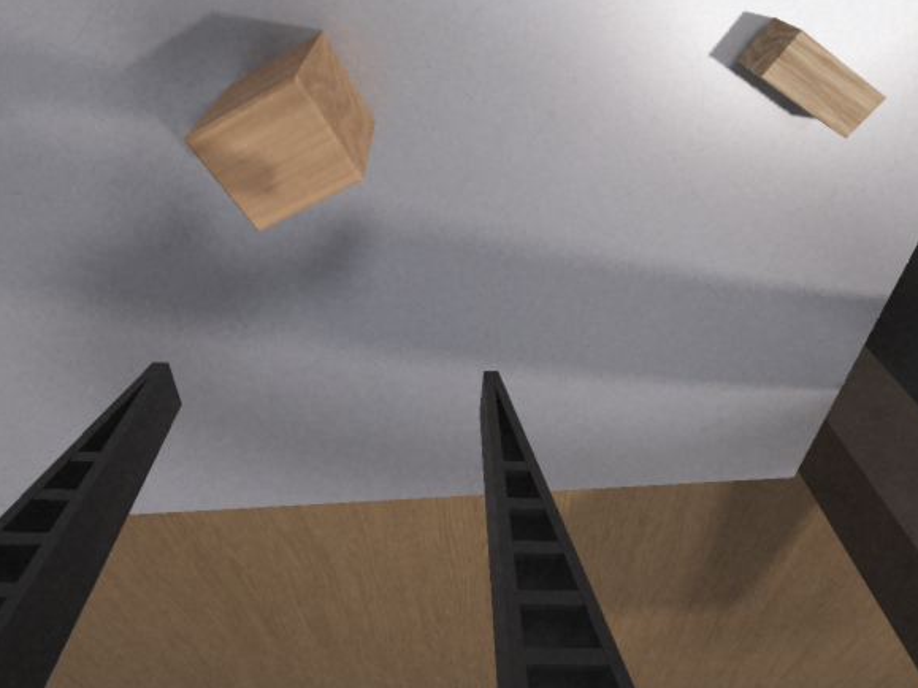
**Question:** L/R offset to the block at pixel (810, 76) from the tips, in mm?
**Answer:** 171 millimeters right

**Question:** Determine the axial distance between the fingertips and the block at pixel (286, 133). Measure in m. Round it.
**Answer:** 0.10 meters

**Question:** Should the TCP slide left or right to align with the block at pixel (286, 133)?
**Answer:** Left

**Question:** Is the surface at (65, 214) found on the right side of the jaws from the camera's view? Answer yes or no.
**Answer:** No

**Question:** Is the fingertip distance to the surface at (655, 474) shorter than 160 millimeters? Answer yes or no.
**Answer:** No

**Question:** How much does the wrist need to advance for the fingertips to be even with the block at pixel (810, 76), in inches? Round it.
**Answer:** 5 inches

